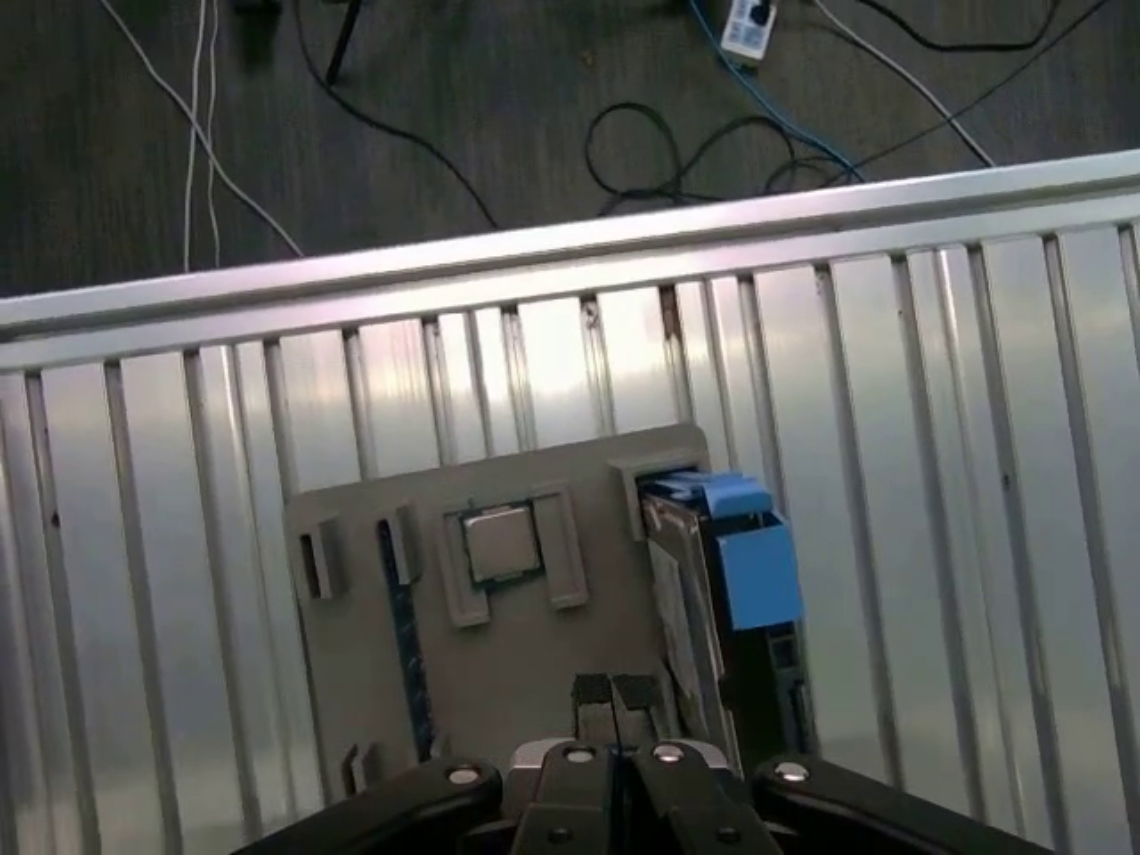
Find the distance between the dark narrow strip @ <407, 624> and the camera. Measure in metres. In this image, the depth of the dark narrow strip @ <407, 624> is roughly 0.329 m.
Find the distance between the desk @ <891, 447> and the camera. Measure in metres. In this image, the depth of the desk @ <891, 447> is roughly 0.358 m.
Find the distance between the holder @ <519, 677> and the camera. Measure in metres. In this image, the depth of the holder @ <519, 677> is roughly 0.341 m.
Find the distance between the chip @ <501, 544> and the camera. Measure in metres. In this image, the depth of the chip @ <501, 544> is roughly 0.334 m.
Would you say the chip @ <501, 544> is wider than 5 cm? No
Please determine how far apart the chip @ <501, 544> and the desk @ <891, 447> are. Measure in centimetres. The Euclidean distance from the chip @ <501, 544> to the desk @ <891, 447> measures 20.2 cm.
